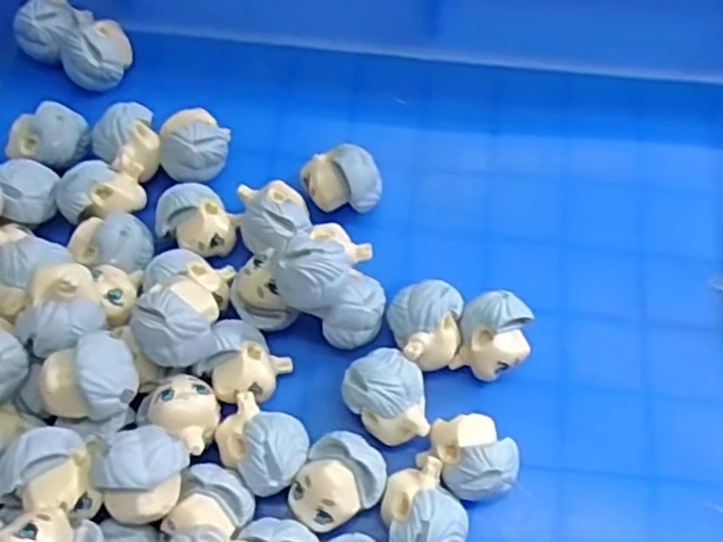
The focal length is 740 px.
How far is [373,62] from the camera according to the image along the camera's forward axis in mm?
308

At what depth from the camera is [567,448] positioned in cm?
23.2

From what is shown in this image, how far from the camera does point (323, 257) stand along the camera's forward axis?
0.711 feet

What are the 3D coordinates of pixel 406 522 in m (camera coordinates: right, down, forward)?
(0.013, 0.070, 0.206)

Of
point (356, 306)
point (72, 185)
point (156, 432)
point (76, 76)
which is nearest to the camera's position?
point (156, 432)

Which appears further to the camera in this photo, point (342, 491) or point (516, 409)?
point (516, 409)

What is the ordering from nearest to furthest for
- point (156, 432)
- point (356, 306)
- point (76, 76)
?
1. point (156, 432)
2. point (356, 306)
3. point (76, 76)

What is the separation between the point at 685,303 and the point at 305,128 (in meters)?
0.154

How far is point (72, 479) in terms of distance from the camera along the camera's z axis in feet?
0.653

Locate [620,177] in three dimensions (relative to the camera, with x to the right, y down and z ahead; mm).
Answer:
(97, -35, 275)

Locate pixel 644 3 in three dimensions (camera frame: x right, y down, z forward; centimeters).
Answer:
(10.8, -10.2, 27.8)

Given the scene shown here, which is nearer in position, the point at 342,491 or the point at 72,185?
the point at 342,491

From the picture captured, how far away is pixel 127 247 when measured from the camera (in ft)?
0.818

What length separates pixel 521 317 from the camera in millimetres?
230

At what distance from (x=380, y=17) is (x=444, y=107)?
44 millimetres

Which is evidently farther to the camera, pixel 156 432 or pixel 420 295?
pixel 420 295

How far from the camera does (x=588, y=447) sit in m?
0.232

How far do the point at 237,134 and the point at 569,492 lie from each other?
0.572 feet

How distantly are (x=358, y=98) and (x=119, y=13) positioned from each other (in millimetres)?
106

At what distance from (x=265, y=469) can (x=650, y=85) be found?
21.2 centimetres

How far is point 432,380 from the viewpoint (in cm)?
23.6

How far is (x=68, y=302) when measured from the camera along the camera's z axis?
0.708ft

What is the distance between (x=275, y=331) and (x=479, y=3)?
14.7cm
